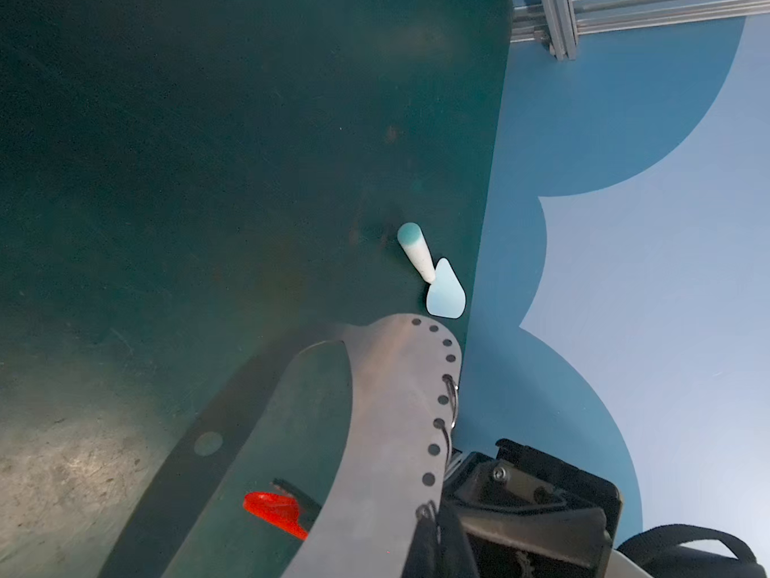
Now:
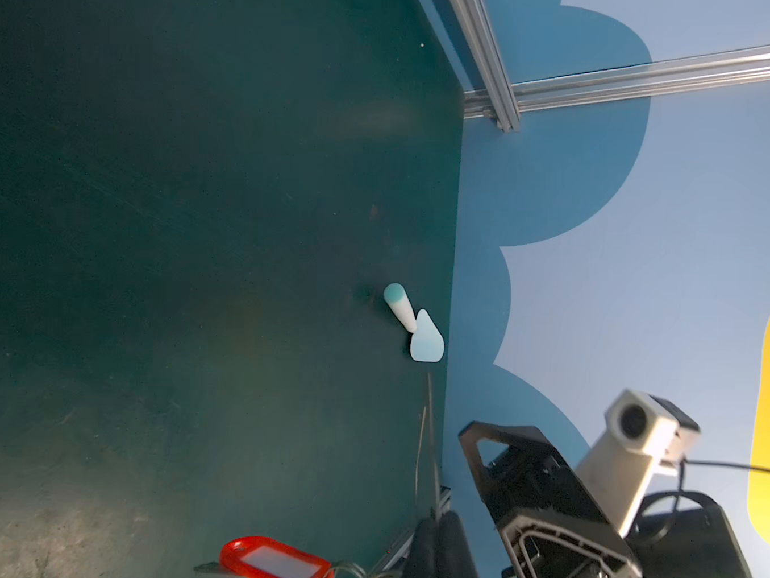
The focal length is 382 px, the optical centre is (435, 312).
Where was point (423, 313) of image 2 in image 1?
[444, 262]
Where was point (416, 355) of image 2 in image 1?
[432, 309]
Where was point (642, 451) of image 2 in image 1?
moved
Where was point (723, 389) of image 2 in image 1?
out of view
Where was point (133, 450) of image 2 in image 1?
[60, 384]
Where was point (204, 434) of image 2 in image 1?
[161, 372]
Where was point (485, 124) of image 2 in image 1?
[535, 49]
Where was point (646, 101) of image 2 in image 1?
[739, 22]
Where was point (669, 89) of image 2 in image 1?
out of view
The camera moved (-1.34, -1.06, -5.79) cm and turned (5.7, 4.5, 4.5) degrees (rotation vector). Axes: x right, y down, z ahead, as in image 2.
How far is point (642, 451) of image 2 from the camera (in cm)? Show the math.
Match in image 1: it moved, so can't triangulate
Depth ≈ 22.8 cm
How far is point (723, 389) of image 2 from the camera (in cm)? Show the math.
Match in image 1: out of view, so can't triangulate
Depth ≈ 62.3 cm
